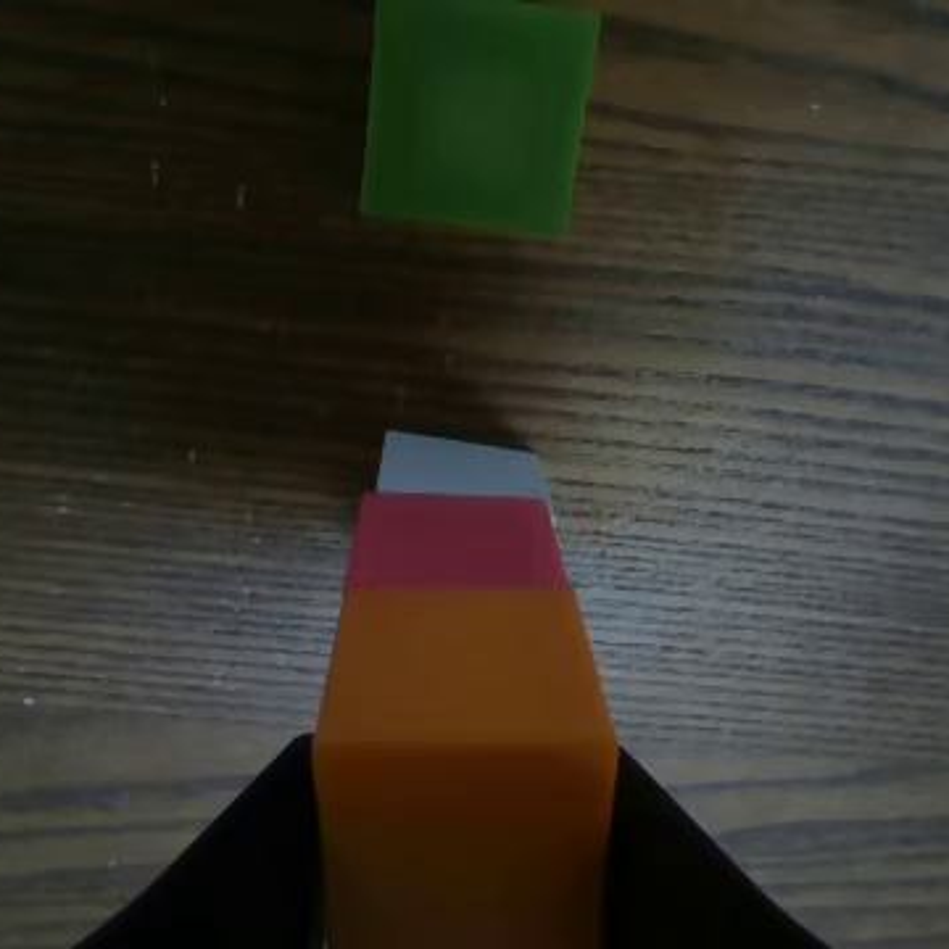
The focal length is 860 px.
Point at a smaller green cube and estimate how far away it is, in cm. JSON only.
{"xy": [481, 61], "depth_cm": 9.8}
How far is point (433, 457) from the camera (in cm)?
13.7
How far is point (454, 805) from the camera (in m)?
0.078
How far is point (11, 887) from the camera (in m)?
0.175
